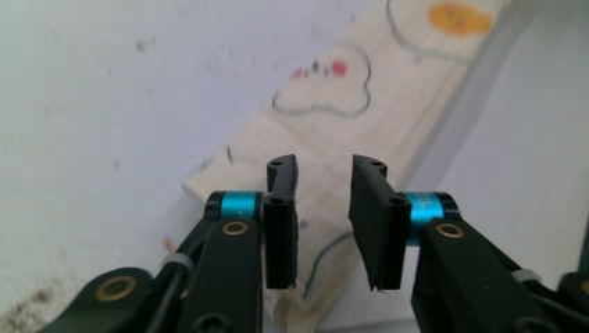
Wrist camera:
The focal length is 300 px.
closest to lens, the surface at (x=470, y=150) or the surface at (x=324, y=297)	surface at (x=324, y=297)
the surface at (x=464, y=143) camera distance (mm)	162
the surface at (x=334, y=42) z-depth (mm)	200
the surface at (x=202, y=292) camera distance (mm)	51
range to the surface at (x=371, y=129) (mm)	121
